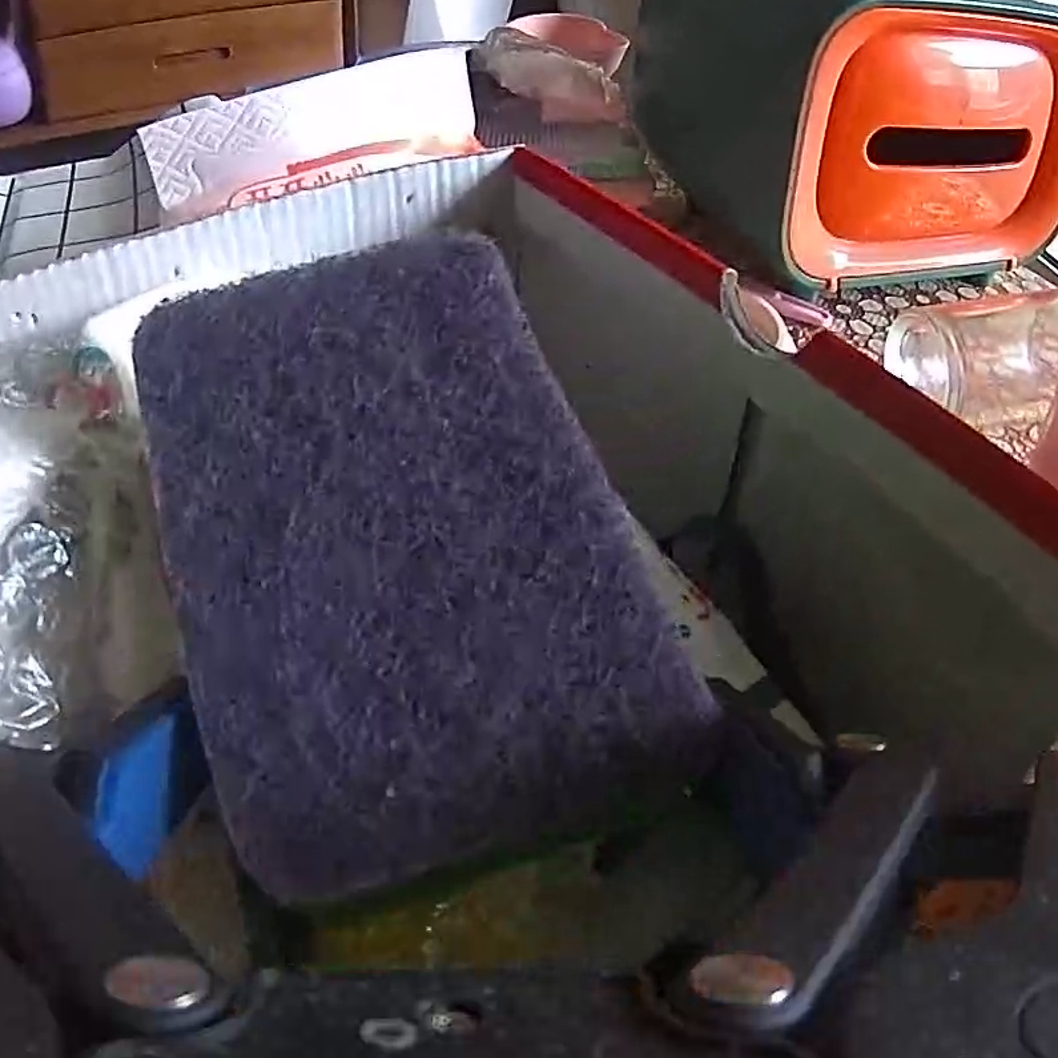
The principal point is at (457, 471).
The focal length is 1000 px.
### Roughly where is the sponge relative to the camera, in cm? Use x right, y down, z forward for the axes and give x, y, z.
(-0.9, 0.8, 14.5)

